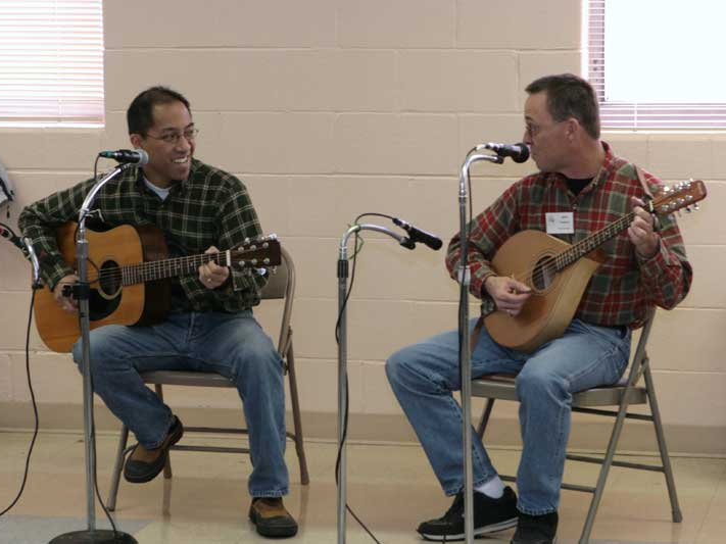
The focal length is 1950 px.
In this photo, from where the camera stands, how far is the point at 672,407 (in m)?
6.65

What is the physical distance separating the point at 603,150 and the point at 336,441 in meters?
2.10

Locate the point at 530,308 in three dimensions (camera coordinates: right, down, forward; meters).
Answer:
(0.44, 0.10, 5.14)

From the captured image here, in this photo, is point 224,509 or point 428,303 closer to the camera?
point 224,509

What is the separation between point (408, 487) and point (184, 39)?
1874 mm

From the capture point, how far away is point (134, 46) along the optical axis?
275 inches

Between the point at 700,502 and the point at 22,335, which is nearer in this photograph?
the point at 700,502

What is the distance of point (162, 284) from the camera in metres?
5.56

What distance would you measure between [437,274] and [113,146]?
1.27m

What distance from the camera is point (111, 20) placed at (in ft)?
22.9

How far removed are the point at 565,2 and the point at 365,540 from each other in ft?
7.18

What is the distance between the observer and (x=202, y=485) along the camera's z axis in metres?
6.16

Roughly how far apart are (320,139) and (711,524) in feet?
7.09

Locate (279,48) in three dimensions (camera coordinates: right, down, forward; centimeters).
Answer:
(-29, -78, 684)

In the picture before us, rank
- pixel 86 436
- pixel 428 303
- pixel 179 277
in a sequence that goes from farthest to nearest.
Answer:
pixel 428 303, pixel 179 277, pixel 86 436

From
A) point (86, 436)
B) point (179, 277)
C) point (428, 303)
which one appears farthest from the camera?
point (428, 303)

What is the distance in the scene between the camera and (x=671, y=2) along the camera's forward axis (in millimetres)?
6602

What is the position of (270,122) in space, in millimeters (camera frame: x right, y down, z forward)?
(-328, -526, 6895)

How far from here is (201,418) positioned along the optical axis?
23.4 feet

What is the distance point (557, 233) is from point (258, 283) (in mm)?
855

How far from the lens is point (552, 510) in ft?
16.1

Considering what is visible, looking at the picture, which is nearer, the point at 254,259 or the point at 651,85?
the point at 254,259

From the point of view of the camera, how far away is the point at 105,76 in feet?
23.1
